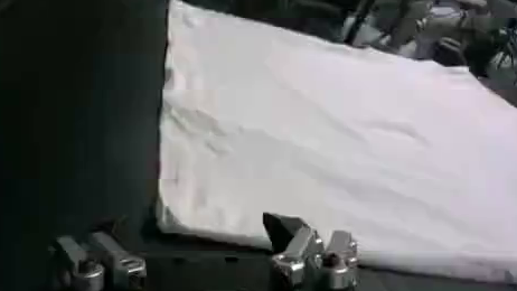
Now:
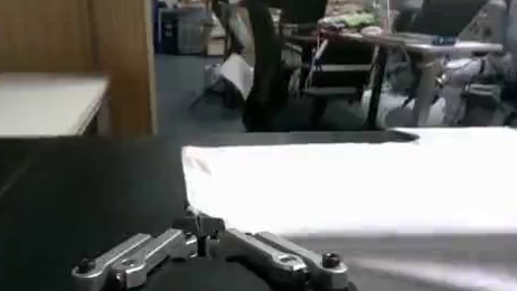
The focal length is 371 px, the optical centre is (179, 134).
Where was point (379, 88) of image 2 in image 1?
[363, 18]
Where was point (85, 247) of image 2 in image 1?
[79, 71]
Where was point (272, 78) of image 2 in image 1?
out of view
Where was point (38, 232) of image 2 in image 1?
[36, 50]
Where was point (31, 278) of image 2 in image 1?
[32, 83]
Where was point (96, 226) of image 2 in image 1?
[90, 58]
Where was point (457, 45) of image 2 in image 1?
out of view
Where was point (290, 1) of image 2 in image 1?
out of view
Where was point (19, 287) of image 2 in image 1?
[22, 87]
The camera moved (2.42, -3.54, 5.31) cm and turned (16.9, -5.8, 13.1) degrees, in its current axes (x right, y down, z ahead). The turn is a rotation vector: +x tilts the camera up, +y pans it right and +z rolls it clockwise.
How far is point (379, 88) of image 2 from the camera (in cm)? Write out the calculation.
In image 1: (363, 18)
Lens distortion: small
With the camera's turn undone = (363, 18) rotated by (-16.9, 5.8, -13.1) degrees = (380, 85)
Parallax in y = 85 - 88 = -3 px, too small to triangulate
Estimated depth ≈ 243.6 cm
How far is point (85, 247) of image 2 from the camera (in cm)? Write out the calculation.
In image 1: (79, 71)
Lens distortion: small
With the camera's turn undone = (79, 71) rotated by (-16.9, 5.8, -13.1) degrees = (119, 200)
Parallax in y = 200 - 247 = -47 px
Pixels from centre = 200 - 134 = 66 px
Depth = (focal length * move down - pixels from centre * move ahead) / parallax = (371 * (-3.54) - 66 * 5.31) / (-47) = (-1313.34 - 350.46) / (-47) = -1663.8 / (-47) = 35.4 cm
